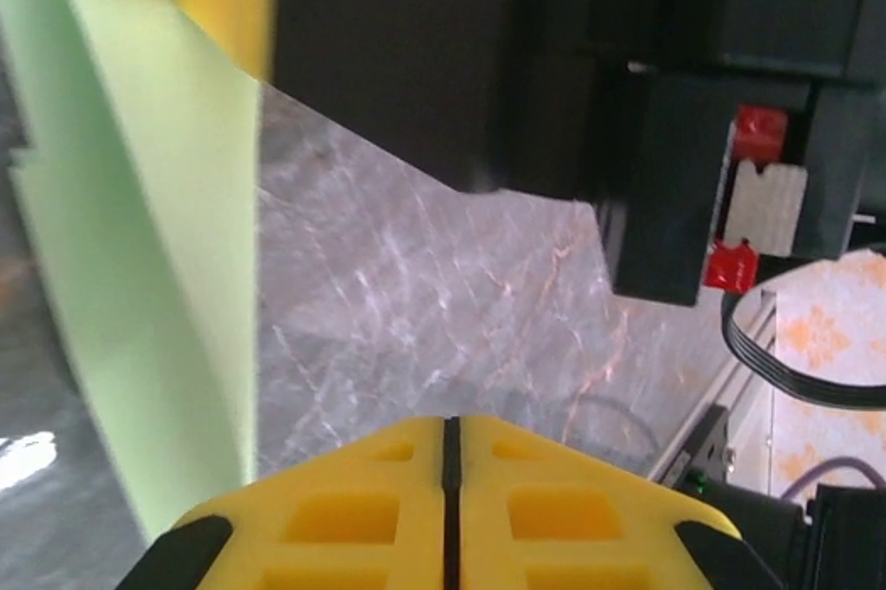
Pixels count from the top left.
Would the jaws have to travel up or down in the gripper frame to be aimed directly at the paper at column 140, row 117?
up
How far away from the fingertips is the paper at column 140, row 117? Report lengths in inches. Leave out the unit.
3.0
